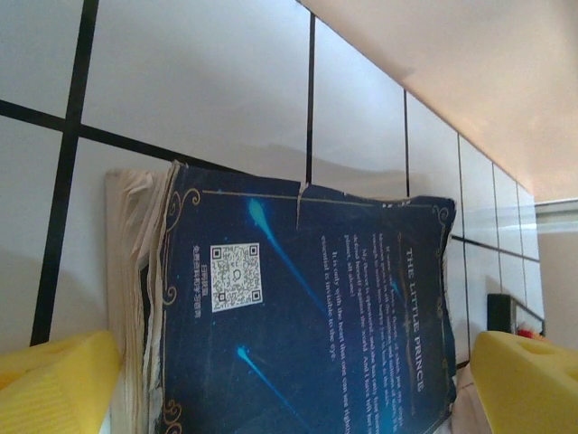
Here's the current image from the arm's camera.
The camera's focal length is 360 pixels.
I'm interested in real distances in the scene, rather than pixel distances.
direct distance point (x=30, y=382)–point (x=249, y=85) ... 123mm
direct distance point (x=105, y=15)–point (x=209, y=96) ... 40mm
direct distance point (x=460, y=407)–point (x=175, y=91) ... 255mm
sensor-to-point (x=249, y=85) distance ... 148mm
